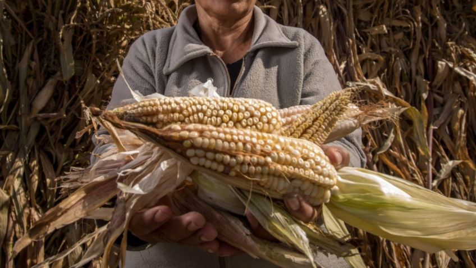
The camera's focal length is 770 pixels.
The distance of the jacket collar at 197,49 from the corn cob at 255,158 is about 31 cm.
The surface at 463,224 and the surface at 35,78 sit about 78 cm from each other.
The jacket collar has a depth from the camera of 107 cm.
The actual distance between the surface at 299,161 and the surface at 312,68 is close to 29 cm.
